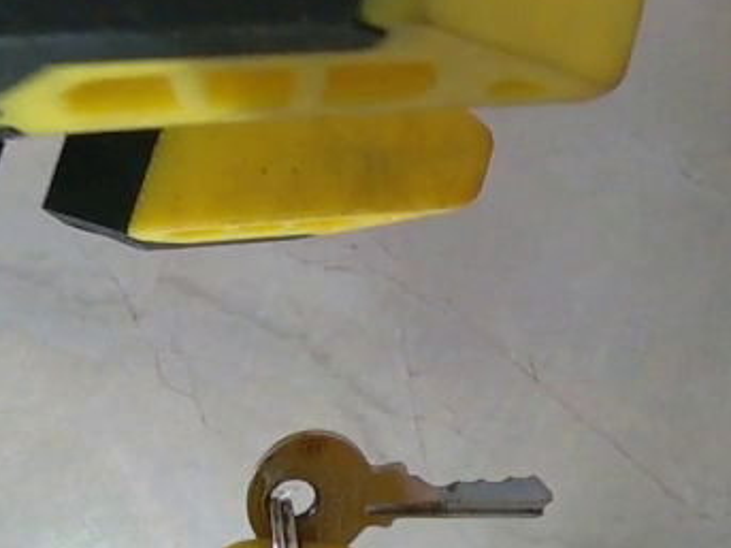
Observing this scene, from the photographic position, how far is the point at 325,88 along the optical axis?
71 mm

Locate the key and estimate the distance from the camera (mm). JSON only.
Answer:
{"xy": [397, 491], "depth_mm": 98}

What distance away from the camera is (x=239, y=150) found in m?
0.145

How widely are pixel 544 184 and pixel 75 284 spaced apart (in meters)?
0.182

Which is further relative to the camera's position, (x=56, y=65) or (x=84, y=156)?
(x=84, y=156)

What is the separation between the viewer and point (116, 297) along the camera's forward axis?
0.318 metres

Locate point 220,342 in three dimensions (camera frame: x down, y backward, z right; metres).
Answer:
(0.025, -0.301, -0.053)

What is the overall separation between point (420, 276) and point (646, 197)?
0.076 meters

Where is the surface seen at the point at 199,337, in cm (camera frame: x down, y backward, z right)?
(2.4, -30.4, -6.2)

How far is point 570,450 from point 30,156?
0.813 feet

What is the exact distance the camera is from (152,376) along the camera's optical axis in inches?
12.00

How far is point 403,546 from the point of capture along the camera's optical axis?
0.870 ft

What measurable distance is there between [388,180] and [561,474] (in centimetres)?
14.8

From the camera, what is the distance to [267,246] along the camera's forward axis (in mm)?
307

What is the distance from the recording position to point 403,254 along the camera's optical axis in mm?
293

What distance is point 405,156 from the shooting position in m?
0.148

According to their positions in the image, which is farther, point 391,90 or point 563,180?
point 563,180

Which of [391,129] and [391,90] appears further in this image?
[391,129]
